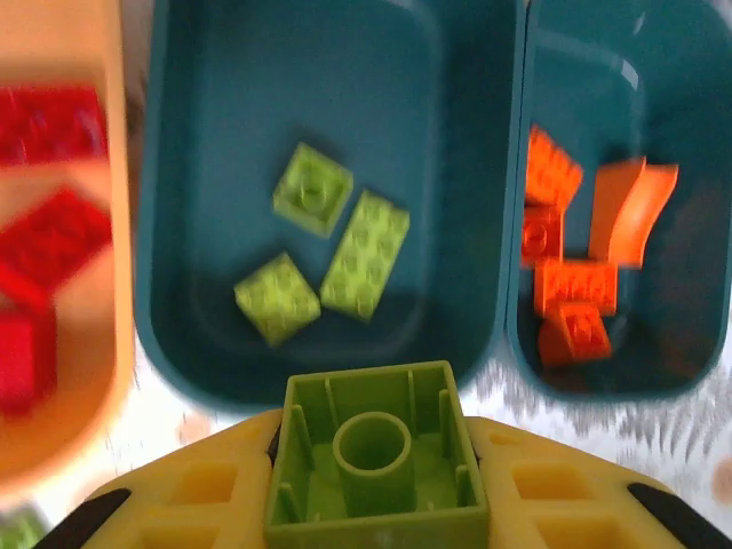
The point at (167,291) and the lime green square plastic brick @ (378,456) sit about 0.147 m from each other.
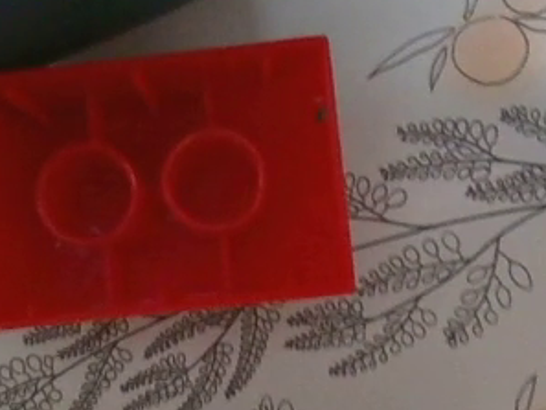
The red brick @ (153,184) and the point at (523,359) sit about 0.062 m from each other.
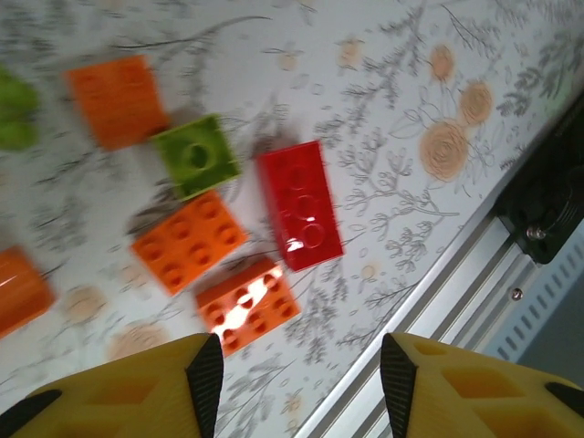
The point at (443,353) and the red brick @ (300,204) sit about 0.119 m from each other.
